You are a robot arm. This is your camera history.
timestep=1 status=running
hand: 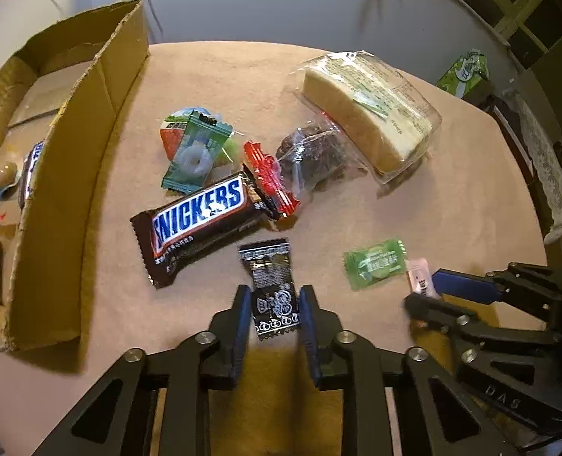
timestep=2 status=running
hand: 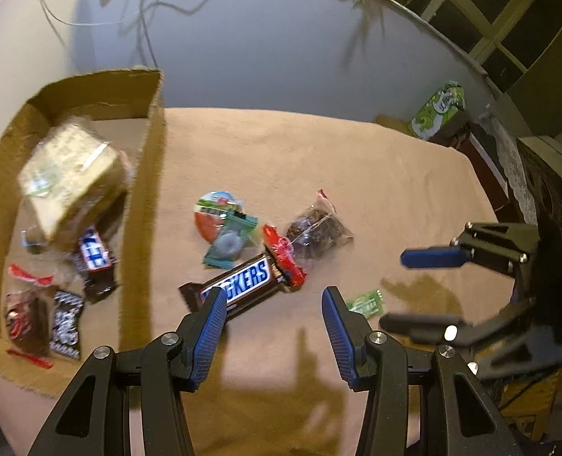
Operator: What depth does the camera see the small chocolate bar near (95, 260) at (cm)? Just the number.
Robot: 12.6
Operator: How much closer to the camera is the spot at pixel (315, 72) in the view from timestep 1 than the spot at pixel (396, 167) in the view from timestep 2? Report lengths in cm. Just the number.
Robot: 14.3
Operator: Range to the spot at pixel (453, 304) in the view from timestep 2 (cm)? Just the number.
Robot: 23.6
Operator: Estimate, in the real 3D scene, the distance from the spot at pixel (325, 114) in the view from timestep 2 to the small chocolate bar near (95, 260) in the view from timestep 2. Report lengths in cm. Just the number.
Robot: 81.1
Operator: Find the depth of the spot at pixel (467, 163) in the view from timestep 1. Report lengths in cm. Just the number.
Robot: 21.4
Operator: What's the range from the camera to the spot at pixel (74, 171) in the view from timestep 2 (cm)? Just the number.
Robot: 11.8
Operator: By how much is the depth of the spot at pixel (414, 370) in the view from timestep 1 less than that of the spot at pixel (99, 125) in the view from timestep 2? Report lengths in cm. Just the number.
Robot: 12.8
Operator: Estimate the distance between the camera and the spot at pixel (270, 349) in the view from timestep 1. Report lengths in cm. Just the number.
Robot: 11.5
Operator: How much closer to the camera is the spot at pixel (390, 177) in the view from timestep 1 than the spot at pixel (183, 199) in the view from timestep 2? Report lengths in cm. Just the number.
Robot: 2.5
